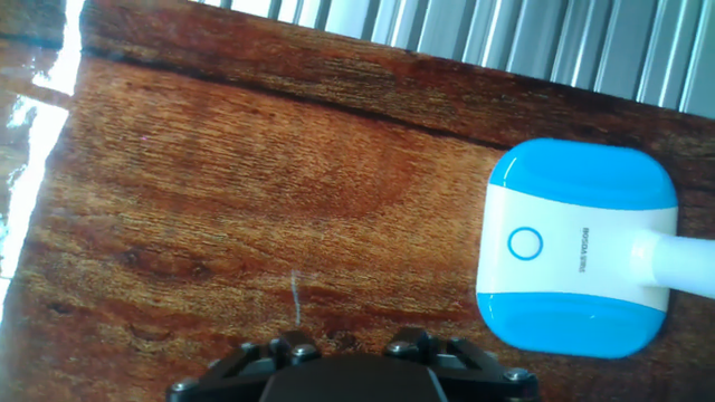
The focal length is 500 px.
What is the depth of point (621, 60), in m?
0.442
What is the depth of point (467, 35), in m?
0.435
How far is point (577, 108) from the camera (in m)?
0.439
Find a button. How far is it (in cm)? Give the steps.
Position in the image: (525, 243)
Opposite edges: (513, 231), (537, 255)
Span in the image = √((537 − 513)² + (255 − 231)²) = 34 px
True span ≈ 2.6 cm
Depth = focal length × true span / span in the image = 500 × 2.6 / 34 = 38.2 cm
